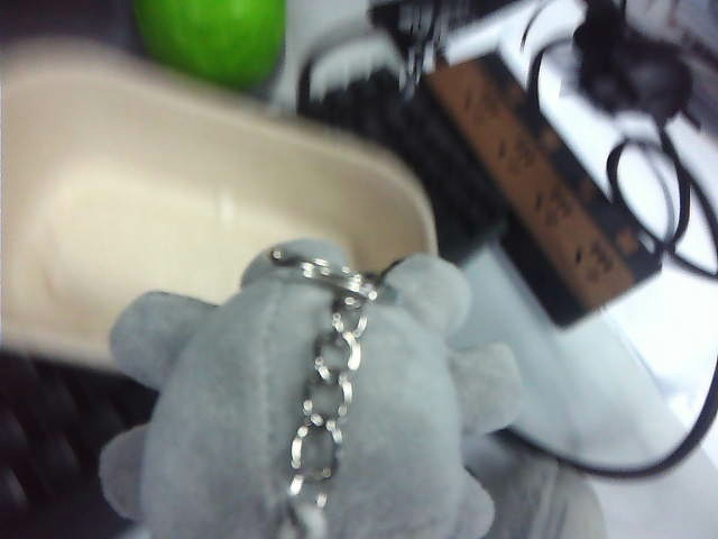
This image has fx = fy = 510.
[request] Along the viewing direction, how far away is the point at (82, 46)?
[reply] approx. 30.2 centimetres
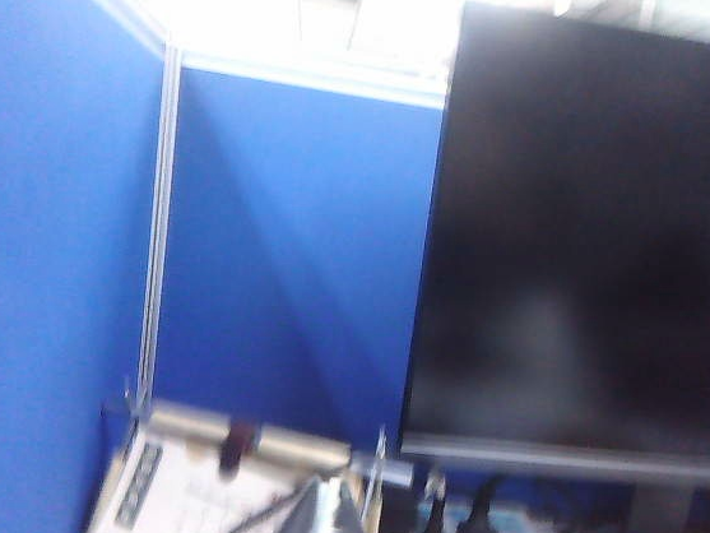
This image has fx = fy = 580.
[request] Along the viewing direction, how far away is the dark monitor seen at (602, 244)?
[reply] approx. 45.9 centimetres
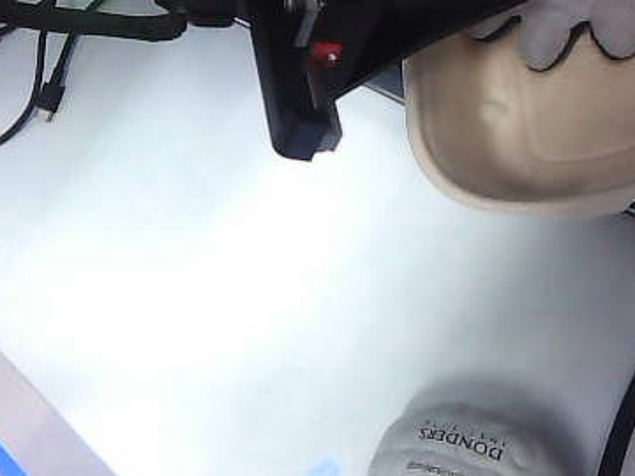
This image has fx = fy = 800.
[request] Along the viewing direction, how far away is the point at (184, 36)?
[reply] approx. 45.5 centimetres
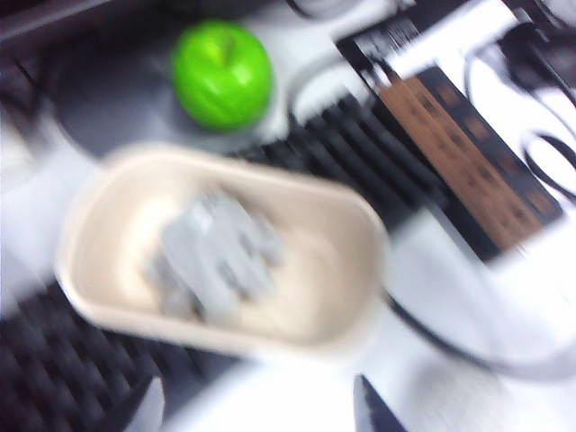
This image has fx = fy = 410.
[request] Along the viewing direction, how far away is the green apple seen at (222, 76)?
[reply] approx. 30.5 centimetres
